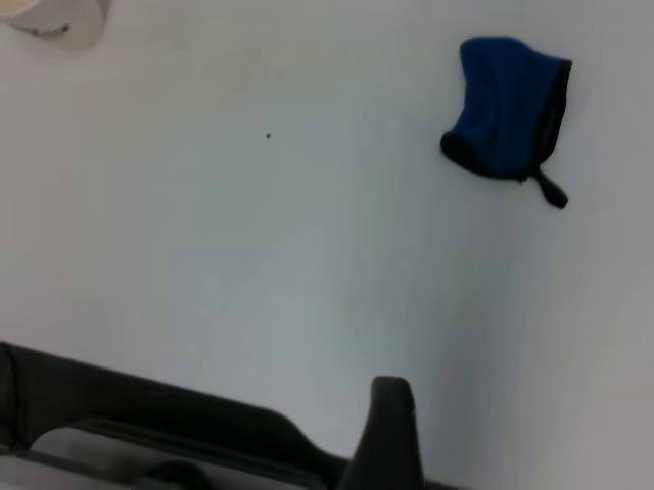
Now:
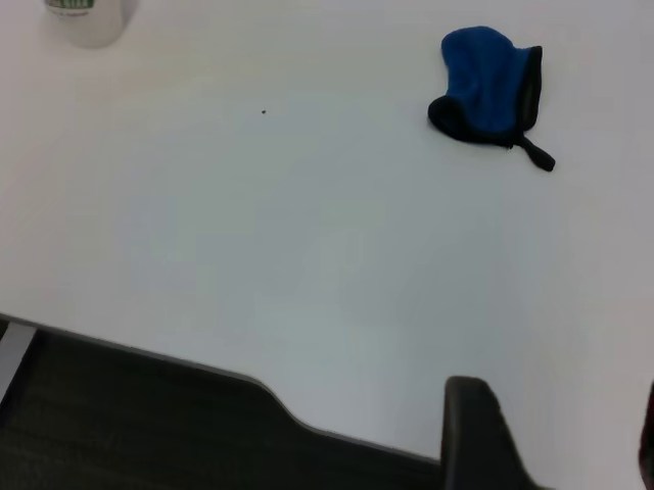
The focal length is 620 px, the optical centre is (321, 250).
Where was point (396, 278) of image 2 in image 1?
[402, 328]
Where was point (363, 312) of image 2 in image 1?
[370, 363]
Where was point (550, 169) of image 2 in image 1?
[562, 207]
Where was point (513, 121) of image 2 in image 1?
[529, 157]
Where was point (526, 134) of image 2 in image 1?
[543, 166]
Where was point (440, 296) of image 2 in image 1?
[442, 347]
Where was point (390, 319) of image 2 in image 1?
[395, 369]
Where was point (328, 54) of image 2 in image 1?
[334, 59]
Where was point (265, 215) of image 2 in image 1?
[276, 264]
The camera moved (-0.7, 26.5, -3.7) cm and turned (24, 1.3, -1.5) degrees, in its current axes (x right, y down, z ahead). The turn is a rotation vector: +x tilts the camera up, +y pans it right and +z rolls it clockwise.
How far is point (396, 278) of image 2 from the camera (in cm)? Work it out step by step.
Match in image 1: (402, 328)
Lens distortion: small
Without the rotation = (402, 328) rotated by (-24, -1.3, 1.5) degrees = (393, 627)
Disparity in y = 627 - 278 = 349 px
Pixels from centre = 627 - 250 = 377 px
Depth = (focal length * move down - pixels from centre * move ahead) / disparity = (620 * 26.5 - 377 * (-3.7)) / 349 = (16430 - (-1394.9)) / 349 = 17824.9 / 349 = 51.1 cm
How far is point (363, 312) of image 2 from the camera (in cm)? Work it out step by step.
Match in image 1: (370, 363)
Lens distortion: small
Without the rotation = (370, 363) rotated by (-24, -1.3, 1.5) degrees = (356, 674)
Disparity in y = 674 - 312 = 362 px
Pixels from centre = 674 - 250 = 424 px
Depth = (focal length * move down - pixels from centre * move ahead) / disparity = (620 * 26.5 - 424 * (-3.7)) / 362 = (16430 - (-1568.8)) / 362 = 17998.8 / 362 = 49.7 cm
